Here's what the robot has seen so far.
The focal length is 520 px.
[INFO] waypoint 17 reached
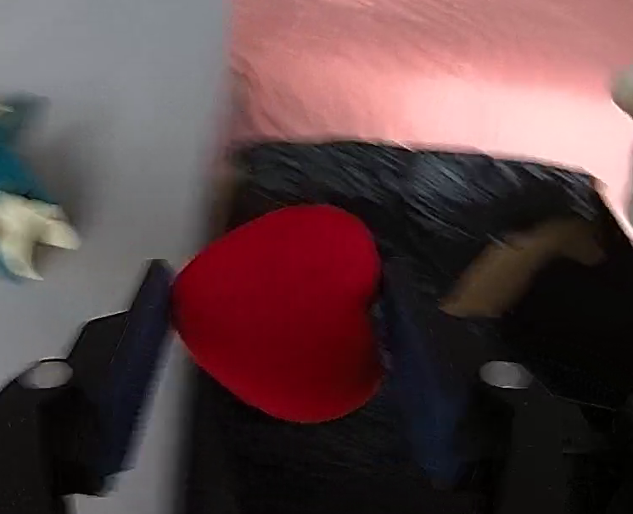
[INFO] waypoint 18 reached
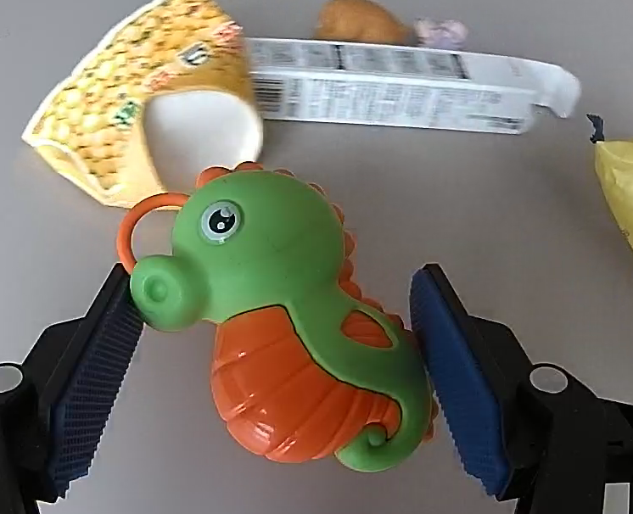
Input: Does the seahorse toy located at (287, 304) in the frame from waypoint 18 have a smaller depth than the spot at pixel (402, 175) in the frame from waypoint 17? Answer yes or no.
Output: Yes
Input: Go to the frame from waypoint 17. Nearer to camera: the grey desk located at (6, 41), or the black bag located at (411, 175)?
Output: grey desk
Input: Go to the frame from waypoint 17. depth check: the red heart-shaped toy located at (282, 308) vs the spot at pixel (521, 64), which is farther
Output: spot at pixel (521, 64)
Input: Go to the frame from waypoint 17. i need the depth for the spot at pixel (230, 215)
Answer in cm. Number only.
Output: 37.6
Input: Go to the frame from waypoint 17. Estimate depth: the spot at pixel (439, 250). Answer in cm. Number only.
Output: 47.7
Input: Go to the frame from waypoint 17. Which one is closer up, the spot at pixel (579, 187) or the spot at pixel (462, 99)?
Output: spot at pixel (579, 187)
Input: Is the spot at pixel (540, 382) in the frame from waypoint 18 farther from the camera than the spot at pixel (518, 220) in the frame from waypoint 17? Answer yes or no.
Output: No
